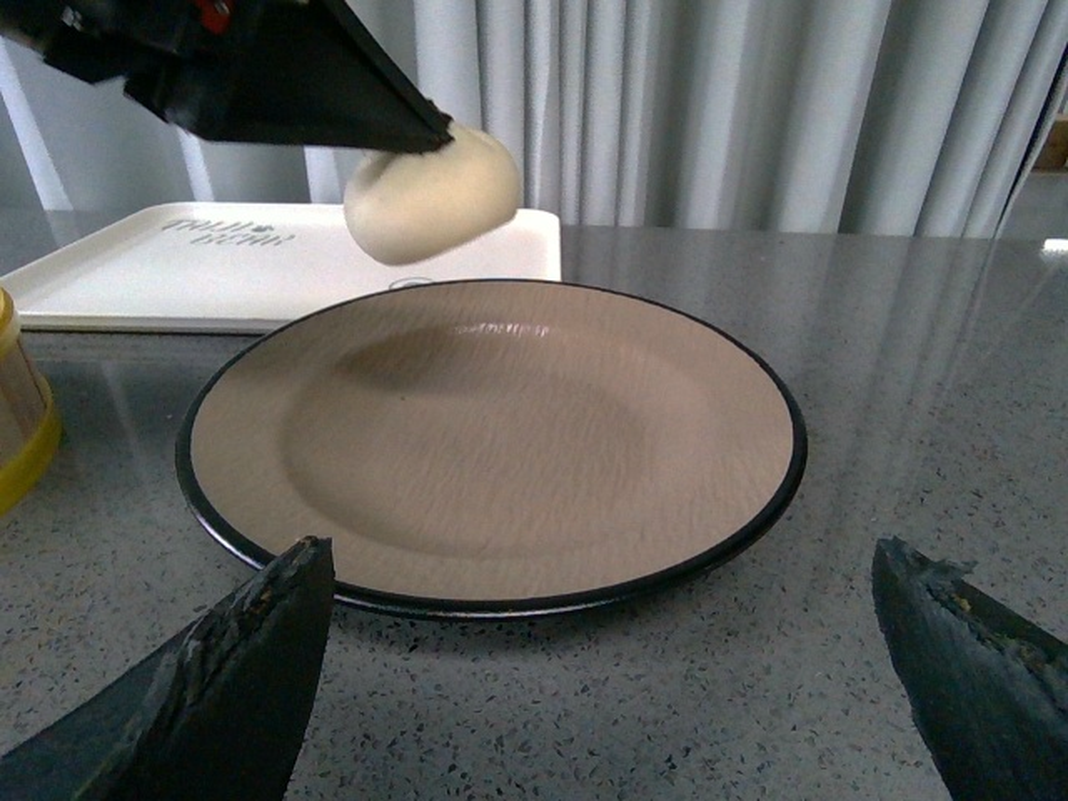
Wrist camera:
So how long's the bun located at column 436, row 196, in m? 0.064 metres
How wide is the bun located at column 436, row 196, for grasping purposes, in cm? 3.4 centimetres
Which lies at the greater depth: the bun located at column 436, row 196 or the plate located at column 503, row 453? the plate
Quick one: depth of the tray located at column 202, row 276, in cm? 49.5 centimetres
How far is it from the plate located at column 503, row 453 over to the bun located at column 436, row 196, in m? 0.101 metres
